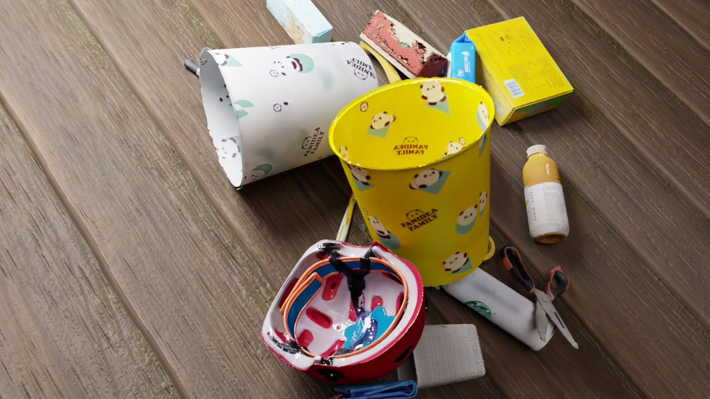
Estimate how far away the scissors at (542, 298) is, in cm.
85.1
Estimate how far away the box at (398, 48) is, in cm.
100.7
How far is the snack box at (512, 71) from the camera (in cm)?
107.1
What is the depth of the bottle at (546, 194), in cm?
95.4
